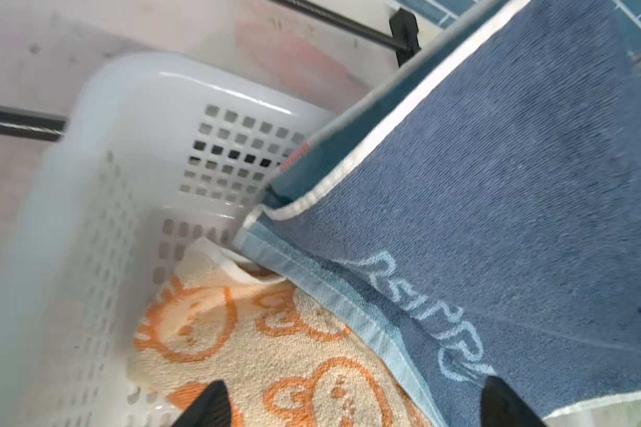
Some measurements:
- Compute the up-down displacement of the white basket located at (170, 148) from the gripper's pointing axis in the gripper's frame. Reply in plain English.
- In the gripper's frame, the white basket sits relative to its pointing line, up or down, at 1.5cm up.
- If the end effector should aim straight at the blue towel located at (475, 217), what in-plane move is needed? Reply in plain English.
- To face the blue towel head-on, the hand should translate 5.5cm right and 0.3cm up.
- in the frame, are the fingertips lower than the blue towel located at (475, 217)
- Yes.
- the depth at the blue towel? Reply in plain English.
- From where the picture was taken, the blue towel is about 16.0cm away.
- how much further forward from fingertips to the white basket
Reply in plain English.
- Ignoring sideways offset, the white basket is ahead of the fingertips along the gripper's pointing direction by 12.6cm.
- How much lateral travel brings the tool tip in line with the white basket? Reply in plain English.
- For the fingers to line up with the white basket, the hand should shift 10.6cm left.
